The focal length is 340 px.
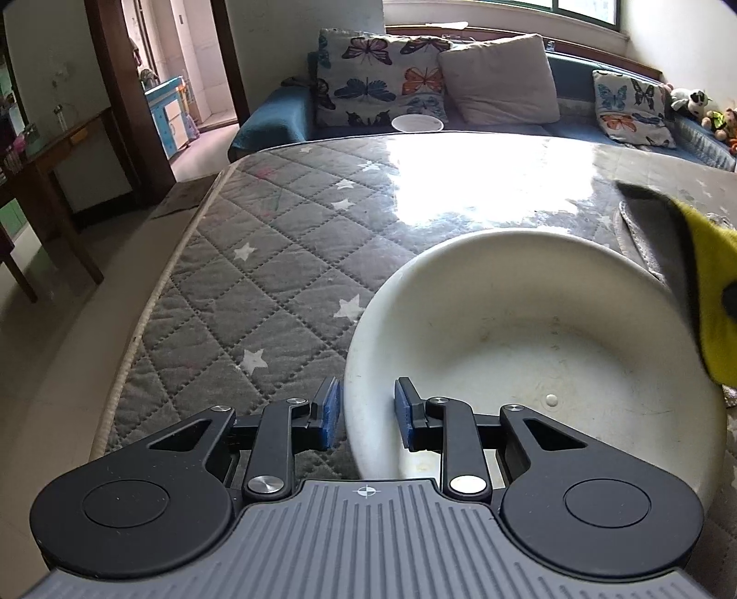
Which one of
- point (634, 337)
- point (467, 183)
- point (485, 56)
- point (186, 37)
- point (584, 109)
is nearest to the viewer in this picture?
point (634, 337)

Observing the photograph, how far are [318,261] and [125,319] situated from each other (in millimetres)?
1365

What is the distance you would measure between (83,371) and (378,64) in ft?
5.946

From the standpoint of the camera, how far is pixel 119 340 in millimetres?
1140

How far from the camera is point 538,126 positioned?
53.25 inches

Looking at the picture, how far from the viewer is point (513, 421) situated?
83 millimetres

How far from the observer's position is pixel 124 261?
1.506m

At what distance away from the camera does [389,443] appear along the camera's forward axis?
0.451 feet

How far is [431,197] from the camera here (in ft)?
1.093

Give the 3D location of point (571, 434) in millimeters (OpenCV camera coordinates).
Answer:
(52, 33, 71)

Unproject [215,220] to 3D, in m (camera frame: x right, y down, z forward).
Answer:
(-0.167, -0.090, 0.349)

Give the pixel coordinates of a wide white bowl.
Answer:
(530, 341)

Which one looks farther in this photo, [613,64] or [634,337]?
[613,64]

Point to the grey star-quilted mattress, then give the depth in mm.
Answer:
(277, 258), 289 mm

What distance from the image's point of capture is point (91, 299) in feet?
4.384

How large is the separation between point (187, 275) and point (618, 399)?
355 millimetres

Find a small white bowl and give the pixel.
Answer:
[417,123]

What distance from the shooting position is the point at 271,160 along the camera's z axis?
44.6cm

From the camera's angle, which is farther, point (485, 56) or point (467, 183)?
point (485, 56)

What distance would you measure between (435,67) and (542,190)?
1.316 metres
